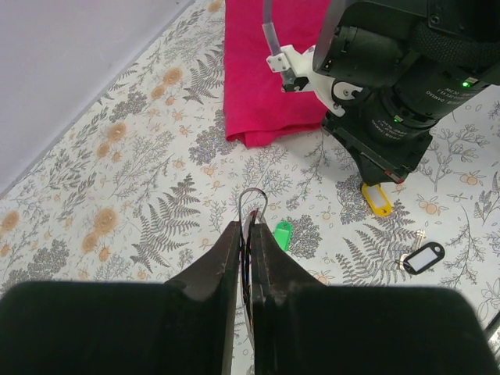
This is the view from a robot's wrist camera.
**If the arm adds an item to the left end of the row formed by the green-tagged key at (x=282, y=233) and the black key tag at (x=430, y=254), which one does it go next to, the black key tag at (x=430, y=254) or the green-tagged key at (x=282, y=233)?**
the green-tagged key

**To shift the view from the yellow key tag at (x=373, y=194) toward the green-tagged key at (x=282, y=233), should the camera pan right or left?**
left

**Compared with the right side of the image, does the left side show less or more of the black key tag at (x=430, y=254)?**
less

